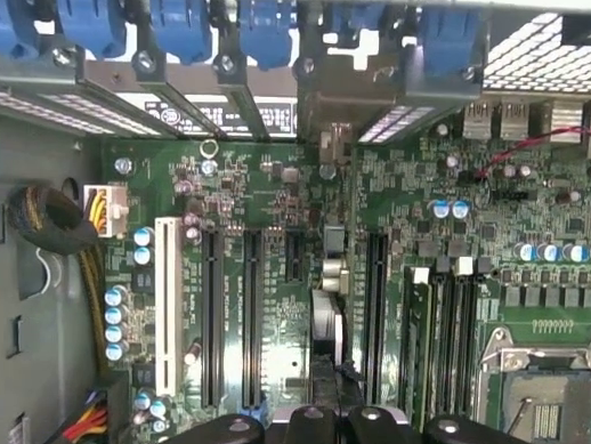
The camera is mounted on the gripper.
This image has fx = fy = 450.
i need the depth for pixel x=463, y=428 0.097 m
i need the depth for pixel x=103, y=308 0.225 m
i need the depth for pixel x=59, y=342 0.198 m
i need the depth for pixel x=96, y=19 0.101 m
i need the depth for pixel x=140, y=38 0.111 m
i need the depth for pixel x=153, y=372 0.224 m
